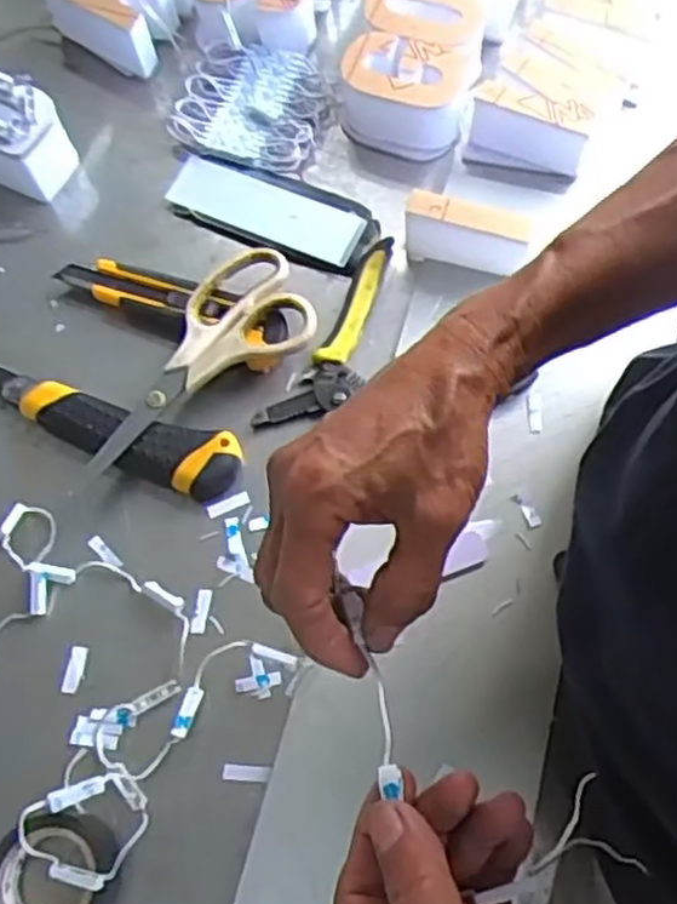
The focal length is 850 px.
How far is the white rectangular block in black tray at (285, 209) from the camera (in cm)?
57.5
